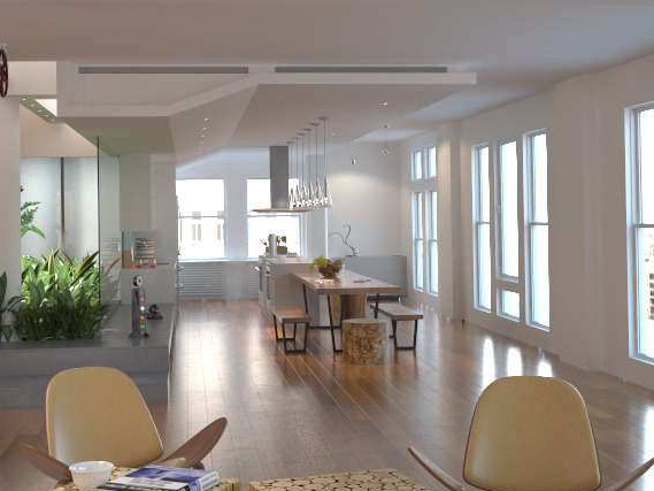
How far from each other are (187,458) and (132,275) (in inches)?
336

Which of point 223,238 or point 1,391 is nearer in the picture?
point 1,391

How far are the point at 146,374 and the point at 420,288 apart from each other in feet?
29.2

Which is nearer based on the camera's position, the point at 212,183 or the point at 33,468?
the point at 33,468

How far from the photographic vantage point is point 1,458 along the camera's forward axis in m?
6.23

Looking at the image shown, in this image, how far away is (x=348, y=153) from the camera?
1780 centimetres

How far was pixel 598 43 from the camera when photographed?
24.9 feet

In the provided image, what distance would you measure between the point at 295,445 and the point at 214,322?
7670mm

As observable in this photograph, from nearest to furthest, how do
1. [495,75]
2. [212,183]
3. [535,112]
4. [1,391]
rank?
[1,391]
[495,75]
[535,112]
[212,183]

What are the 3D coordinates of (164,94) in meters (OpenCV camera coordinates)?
(-1.32, -1.23, 8.22)

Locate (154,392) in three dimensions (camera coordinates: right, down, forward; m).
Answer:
(-1.36, 1.16, 8.06)

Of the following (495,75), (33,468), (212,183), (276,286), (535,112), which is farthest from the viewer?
(212,183)

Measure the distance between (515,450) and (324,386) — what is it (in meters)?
4.42

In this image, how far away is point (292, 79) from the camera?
8230 mm

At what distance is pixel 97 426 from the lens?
15.7 ft

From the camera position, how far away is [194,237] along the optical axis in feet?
59.4

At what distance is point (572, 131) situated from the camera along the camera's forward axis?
959cm

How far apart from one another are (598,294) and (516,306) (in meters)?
2.63

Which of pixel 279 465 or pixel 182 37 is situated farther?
pixel 182 37

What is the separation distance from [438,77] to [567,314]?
2.87 metres

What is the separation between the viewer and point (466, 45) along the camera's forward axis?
24.9 ft

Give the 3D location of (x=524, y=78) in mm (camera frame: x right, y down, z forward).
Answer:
(1853, -1565, 9564)

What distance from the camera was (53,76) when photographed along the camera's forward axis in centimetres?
906
